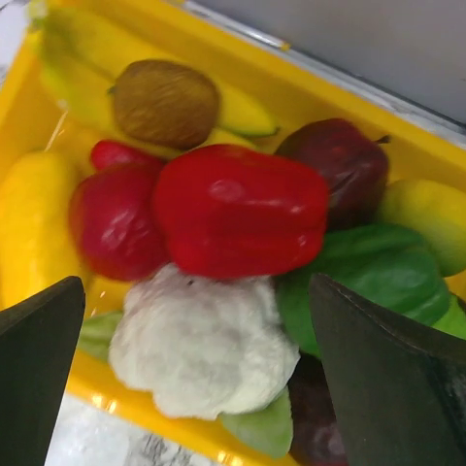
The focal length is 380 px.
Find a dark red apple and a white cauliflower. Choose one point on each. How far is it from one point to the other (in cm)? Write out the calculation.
Dark red apple: pixel (350, 162), depth ≈ 22.1 cm
White cauliflower: pixel (200, 342), depth ≈ 21.5 cm
Gap in the image plane ≈ 13.4 cm
Depth gap = 22.1 - 21.5 = 0.6 cm
Distance = √(gap in the image plane² + depth gap²) = √(13.4² + 0.6²) = 13.4 cm
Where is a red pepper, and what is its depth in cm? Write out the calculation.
Position in the image: (241, 213)
Opposite edges: (154, 198), (323, 230)
Size in the image = √((323 - 154)² + (230 - 198)²) = 172 px
Physical size ≈ 9.2 cm
Depth = focal length × physical size / size in the image = 380 × 9.2 / 172 = 20.3 cm
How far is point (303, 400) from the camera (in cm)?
24.7
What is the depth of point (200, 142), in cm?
23.7
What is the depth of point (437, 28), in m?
0.253
